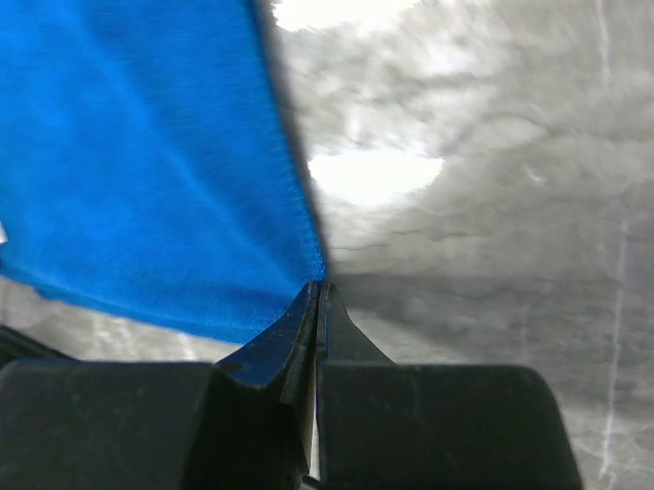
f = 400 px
more distant: the spot at (520,114) or the spot at (387,471) = The spot at (520,114).
greater camera distance (the spot at (99,168), the spot at (428,48)) = The spot at (99,168).
less depth (the spot at (215,474) vs the spot at (296,150)) = The spot at (215,474).
viewer distance to the spot at (212,309) = 18.8 cm.
3D distance between the spot at (212,309) and the spot at (99,168) = 8.8 cm.
est. distance the spot at (215,474) to the spot at (428,48) = 10.1 cm.
